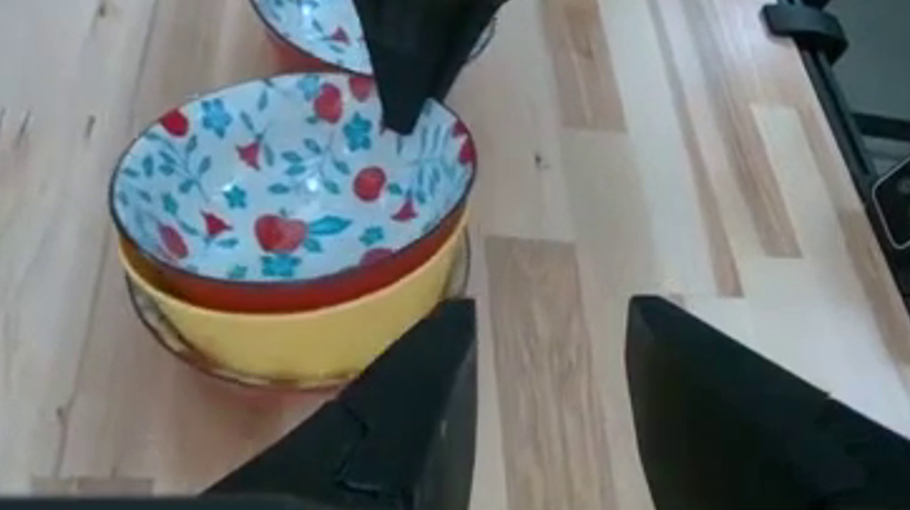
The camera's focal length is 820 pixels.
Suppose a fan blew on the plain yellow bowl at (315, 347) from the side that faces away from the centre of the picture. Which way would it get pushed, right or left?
right
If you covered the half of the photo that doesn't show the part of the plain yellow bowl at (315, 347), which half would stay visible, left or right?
left
